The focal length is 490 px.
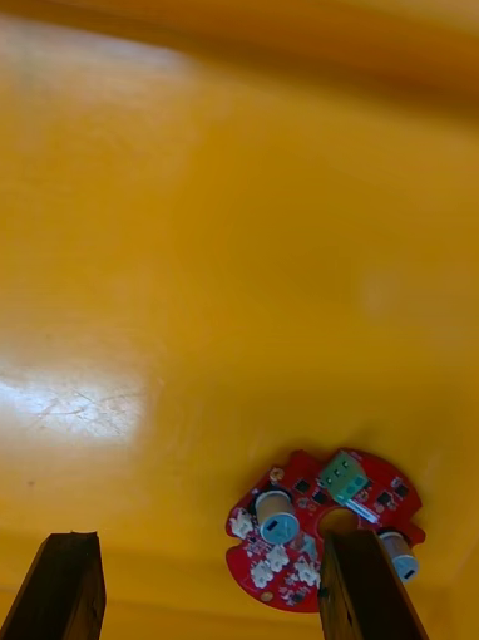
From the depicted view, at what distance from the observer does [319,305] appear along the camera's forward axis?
0.611ft

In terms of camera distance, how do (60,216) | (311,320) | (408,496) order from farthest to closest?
(408,496)
(311,320)
(60,216)

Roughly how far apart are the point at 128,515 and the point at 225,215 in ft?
0.485

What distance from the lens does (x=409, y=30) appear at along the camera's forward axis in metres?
0.148

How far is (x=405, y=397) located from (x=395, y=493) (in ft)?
0.153

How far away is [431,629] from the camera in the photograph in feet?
0.870

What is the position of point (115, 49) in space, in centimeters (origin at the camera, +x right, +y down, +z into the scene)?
(-3.7, -8.2, 14.5)

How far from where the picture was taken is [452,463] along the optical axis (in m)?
0.224

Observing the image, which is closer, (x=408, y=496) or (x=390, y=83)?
(x=390, y=83)

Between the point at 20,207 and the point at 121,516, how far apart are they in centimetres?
14.6

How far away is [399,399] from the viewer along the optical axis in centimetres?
20.7

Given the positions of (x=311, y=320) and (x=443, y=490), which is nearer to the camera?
(x=311, y=320)

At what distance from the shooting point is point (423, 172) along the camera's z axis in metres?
0.167

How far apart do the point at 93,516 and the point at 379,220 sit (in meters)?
0.180

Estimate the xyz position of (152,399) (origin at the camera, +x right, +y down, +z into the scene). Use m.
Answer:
(-0.036, 0.033, 0.201)

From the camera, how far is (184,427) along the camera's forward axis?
8.16 inches

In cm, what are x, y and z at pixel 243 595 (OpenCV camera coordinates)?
(0.2, 14.3, 25.6)

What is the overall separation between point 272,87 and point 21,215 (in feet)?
0.306

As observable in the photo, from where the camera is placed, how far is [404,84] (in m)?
0.155

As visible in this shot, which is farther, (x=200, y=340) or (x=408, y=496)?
(x=408, y=496)

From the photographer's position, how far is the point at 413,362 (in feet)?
0.654

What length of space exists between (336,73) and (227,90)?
0.034 metres

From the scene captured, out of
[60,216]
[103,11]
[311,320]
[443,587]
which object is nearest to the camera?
[103,11]
